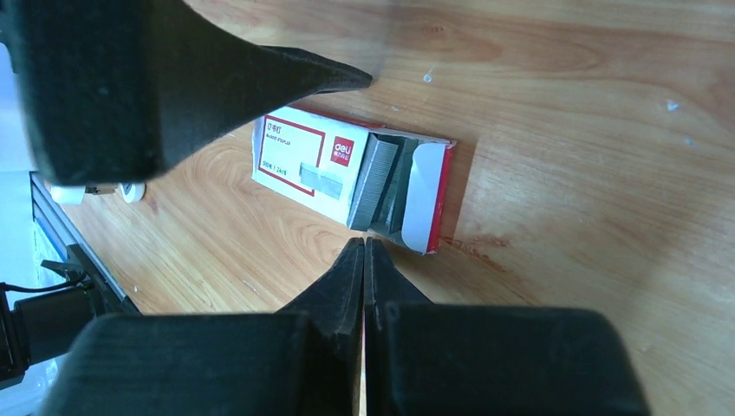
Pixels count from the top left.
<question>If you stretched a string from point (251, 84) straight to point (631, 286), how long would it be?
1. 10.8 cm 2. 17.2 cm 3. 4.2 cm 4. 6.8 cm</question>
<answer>1</answer>
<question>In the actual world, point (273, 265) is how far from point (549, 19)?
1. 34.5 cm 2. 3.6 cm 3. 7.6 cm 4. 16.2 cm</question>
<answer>4</answer>
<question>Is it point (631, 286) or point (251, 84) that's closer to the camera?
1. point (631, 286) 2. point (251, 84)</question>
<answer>2</answer>
